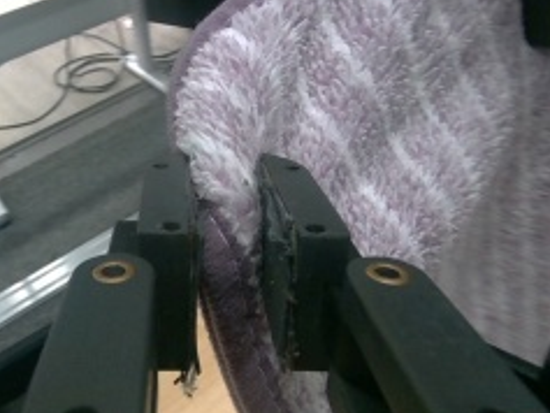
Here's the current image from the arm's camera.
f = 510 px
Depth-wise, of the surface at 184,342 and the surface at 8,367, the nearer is the surface at 8,367.
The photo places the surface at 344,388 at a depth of 77 mm.
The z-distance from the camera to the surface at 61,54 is 1963 mm.
